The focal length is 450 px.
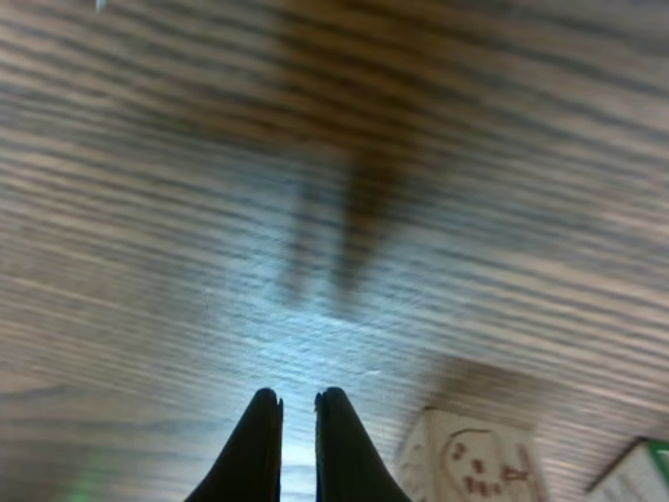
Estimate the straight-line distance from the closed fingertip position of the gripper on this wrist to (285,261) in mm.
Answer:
32

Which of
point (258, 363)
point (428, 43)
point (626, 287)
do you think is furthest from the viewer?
point (258, 363)

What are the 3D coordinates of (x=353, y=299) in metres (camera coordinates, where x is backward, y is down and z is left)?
(-0.104, 0.011, -0.004)

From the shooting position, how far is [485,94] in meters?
0.08

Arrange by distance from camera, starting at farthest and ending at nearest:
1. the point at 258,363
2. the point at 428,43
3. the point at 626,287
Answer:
the point at 258,363 → the point at 626,287 → the point at 428,43

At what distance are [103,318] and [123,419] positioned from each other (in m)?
0.04

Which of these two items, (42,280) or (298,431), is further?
(298,431)

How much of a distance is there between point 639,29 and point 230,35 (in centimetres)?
6.3

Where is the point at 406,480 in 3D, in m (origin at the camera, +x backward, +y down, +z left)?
(-0.124, 0.062, -0.019)

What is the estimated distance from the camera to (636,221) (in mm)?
89

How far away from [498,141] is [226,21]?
51mm

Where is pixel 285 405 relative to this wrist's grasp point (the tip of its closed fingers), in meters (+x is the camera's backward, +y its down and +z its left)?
(-0.033, 0.010, 0.004)

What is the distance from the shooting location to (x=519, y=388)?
0.384ft

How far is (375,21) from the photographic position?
7.2 cm

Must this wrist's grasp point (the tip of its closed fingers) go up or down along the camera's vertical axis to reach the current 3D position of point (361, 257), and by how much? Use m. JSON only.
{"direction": "up", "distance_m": 0.033}

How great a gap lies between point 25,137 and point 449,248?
0.294 feet

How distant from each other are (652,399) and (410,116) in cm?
9.4

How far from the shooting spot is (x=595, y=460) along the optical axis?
0.430 ft

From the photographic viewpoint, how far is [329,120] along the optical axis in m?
0.08

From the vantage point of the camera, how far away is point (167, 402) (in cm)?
13.2

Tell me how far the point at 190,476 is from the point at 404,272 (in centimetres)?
11.4

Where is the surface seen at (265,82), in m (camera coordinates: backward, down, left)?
(-0.079, -0.029, 0.012)

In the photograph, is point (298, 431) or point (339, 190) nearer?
point (339, 190)

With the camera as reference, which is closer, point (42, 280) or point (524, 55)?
point (524, 55)

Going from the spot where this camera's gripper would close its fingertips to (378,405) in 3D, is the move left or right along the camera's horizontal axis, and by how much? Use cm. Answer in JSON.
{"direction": "right", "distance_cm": 2.2}

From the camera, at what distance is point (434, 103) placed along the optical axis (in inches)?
3.12

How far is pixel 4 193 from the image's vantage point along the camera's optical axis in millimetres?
94
